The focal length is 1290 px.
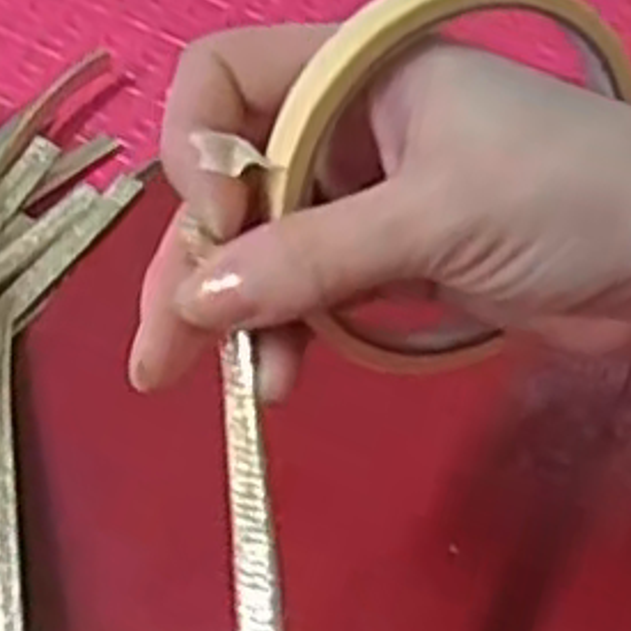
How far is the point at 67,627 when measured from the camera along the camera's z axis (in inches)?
12.15

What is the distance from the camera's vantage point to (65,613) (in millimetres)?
311

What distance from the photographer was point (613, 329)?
0.25 m

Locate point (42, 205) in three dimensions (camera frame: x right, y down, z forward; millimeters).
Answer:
(-86, -35, 408)

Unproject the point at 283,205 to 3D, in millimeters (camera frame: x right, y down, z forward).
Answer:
(-6, -21, 248)

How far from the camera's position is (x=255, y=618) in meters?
0.25

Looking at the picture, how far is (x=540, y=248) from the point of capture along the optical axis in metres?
0.23

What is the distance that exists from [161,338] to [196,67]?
0.05 meters

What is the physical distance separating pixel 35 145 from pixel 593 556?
214 millimetres

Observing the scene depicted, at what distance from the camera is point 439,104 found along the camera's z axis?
0.795 feet

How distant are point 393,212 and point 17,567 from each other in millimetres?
134

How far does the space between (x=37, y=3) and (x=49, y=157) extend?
84 millimetres

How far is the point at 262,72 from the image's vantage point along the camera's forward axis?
0.830 ft

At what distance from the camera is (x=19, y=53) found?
1.480 ft

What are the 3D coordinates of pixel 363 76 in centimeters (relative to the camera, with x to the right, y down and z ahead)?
(0.9, -4.6, 24.5)

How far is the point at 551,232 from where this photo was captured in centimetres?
22.9
